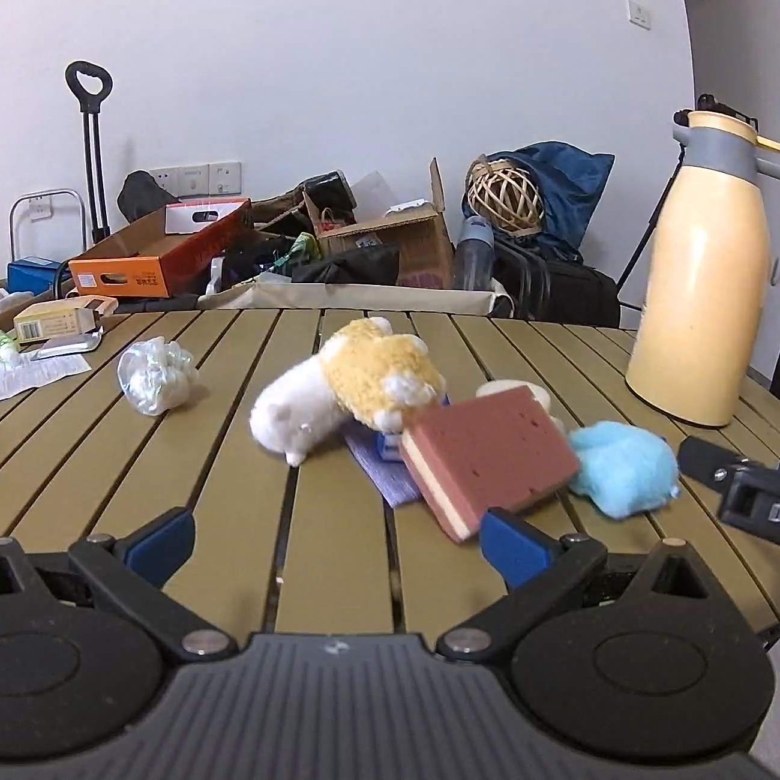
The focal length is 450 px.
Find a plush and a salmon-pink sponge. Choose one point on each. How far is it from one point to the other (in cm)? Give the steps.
Plush: pixel (369, 375), depth ≈ 25.3 cm
Salmon-pink sponge: pixel (473, 456), depth ≈ 23.3 cm
Gap across the image ≈ 7.1 cm
Depth gap = 25.3 - 23.3 = 2.0 cm
Distance = sqrt(gap across the image^2 + depth gap^2) = sqrt(7.1^2 + 2.0^2) = 7.4 cm
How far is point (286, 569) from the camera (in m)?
0.22
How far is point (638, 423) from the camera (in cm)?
35.1
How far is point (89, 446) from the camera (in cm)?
31.3
